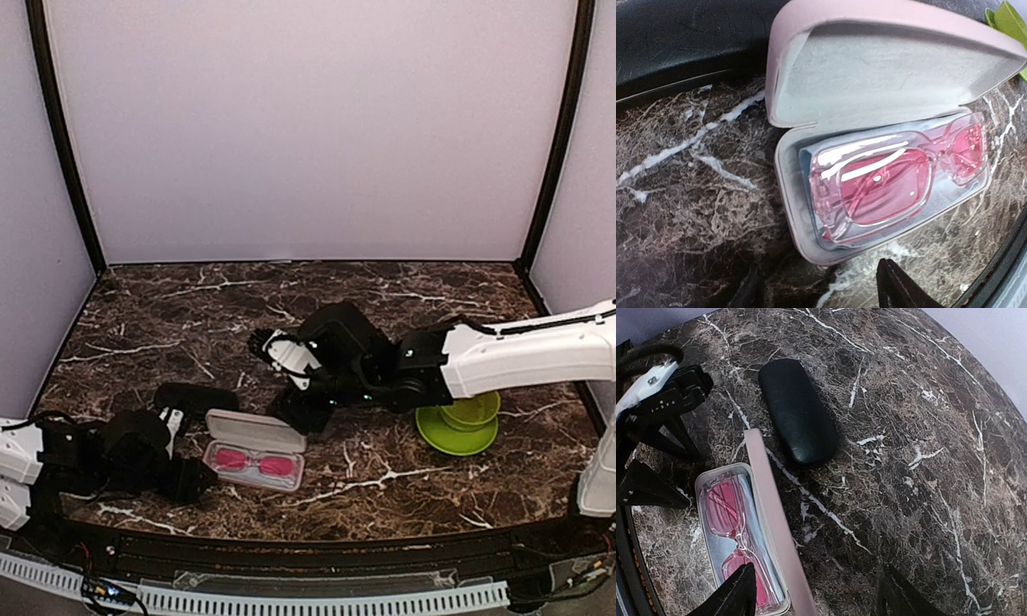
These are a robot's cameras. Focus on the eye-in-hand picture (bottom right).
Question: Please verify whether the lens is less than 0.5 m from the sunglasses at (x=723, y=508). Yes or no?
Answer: yes

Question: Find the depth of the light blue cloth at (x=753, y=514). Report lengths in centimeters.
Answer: 21.1 cm

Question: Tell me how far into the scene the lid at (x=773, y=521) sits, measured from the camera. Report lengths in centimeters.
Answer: 14.8 cm

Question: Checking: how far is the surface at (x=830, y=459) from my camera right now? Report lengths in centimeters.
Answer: 26.0 cm

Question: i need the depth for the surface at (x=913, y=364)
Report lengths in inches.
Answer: 13.7 in

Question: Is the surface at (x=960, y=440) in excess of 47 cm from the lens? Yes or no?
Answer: no

